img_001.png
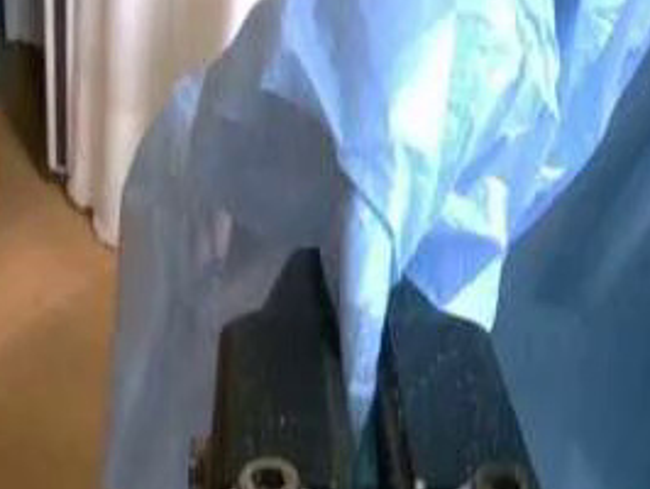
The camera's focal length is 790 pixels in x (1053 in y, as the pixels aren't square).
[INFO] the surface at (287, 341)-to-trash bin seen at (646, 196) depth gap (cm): 9.4
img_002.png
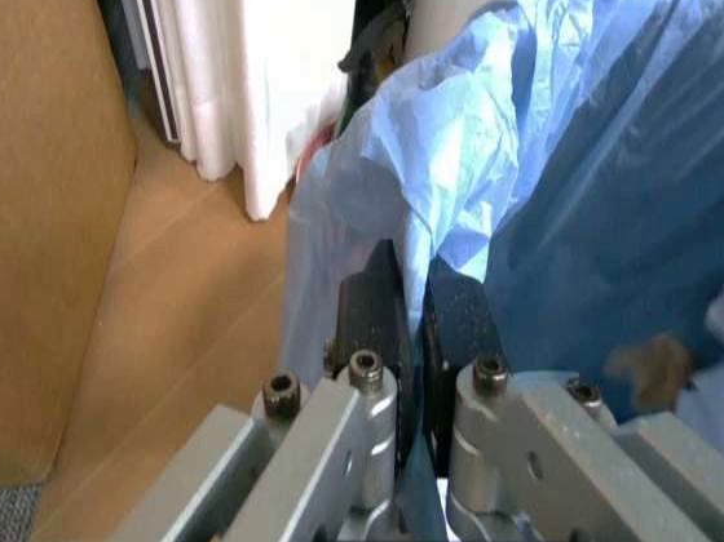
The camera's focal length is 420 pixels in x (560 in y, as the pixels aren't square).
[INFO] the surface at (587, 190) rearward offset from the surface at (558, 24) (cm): 5.8
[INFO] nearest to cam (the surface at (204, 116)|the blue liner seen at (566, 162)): blue liner seen at (566, 162)
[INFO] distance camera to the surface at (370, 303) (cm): 10.1
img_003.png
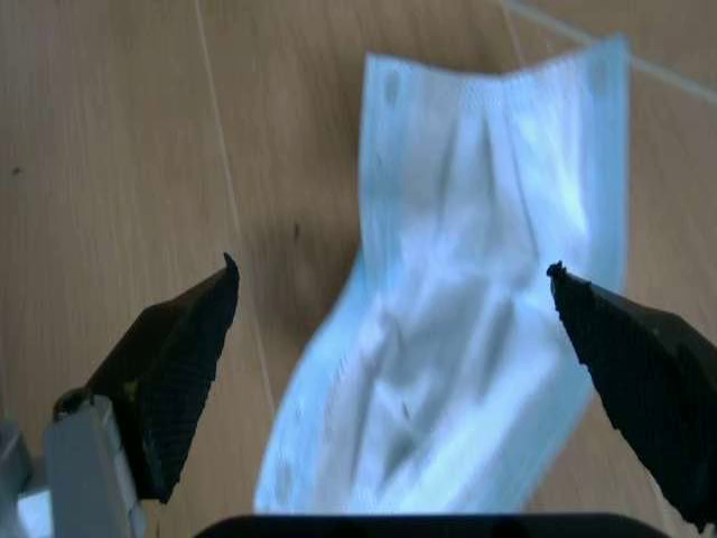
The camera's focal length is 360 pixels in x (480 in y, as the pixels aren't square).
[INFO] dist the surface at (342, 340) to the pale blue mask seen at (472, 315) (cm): 5.4
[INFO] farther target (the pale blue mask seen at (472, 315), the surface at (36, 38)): surface at (36, 38)
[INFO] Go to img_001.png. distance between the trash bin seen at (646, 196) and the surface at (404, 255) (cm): 11.6
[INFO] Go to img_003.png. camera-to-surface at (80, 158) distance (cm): 19.3
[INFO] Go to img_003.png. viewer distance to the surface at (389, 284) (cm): 15.3
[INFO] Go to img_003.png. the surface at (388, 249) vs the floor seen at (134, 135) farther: floor seen at (134, 135)
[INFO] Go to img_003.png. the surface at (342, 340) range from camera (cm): 15.5
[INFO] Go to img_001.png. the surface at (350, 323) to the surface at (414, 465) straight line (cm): 1.8
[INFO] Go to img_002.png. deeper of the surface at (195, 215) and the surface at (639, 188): surface at (195, 215)
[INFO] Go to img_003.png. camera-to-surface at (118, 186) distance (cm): 18.7
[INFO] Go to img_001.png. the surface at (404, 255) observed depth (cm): 11.0
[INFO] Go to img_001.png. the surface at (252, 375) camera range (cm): 10.4
